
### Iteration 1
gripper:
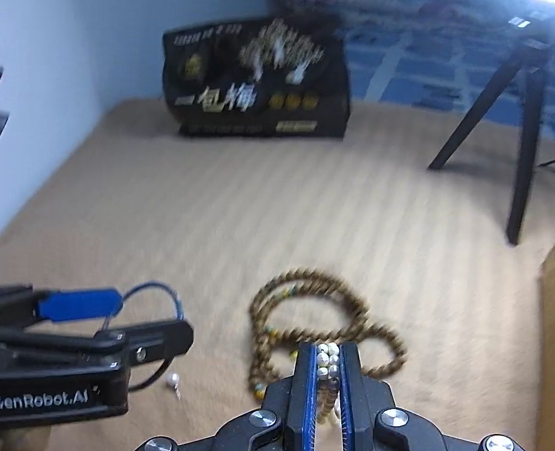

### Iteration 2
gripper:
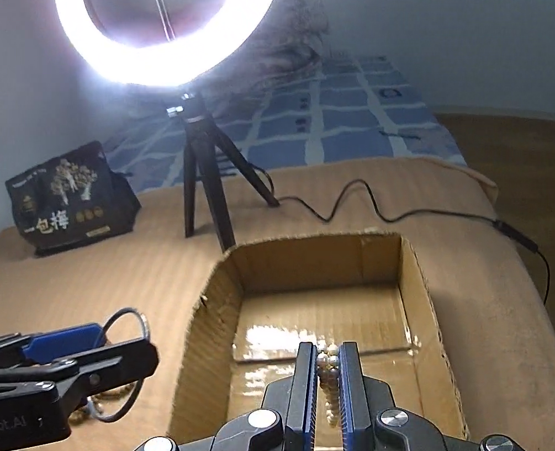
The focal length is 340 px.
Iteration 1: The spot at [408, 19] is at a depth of 81 cm.
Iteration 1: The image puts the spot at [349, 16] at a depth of 87 cm.

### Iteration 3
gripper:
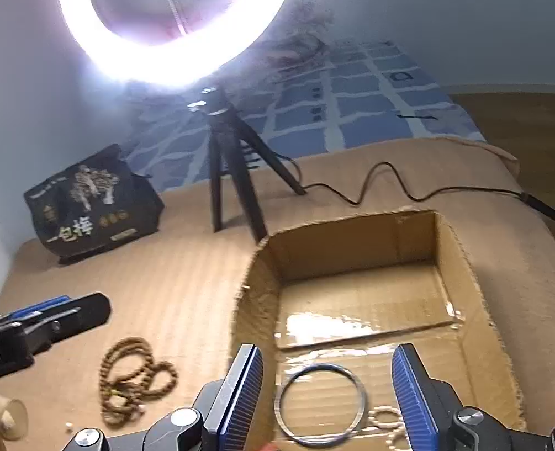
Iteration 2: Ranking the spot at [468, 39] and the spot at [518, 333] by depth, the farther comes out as the spot at [468, 39].
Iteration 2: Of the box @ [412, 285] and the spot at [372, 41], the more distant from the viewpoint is the spot at [372, 41].

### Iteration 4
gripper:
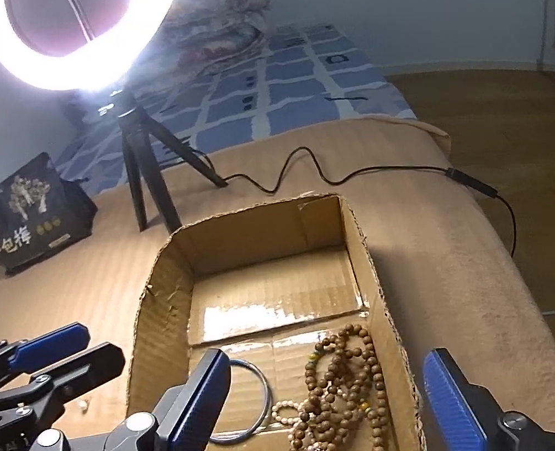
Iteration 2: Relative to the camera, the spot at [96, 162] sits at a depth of 45 cm.

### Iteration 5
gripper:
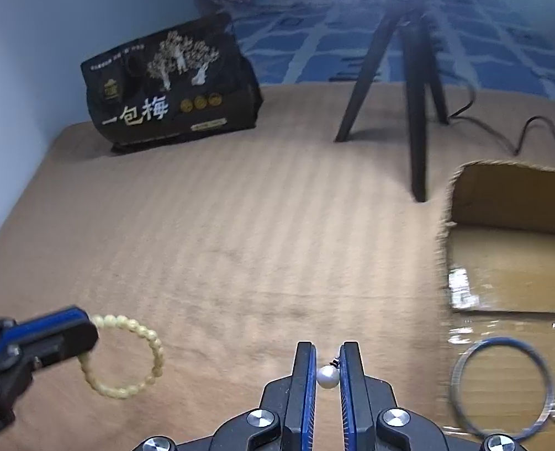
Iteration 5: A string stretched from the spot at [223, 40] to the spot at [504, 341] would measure 40 cm.
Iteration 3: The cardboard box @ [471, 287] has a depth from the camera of 21 cm.
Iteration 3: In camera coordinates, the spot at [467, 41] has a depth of 122 cm.
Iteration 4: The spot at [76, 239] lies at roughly 48 cm from the camera.
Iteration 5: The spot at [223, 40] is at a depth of 35 cm.
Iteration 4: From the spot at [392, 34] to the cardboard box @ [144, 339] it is 158 cm.
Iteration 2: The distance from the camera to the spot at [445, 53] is 127 cm.
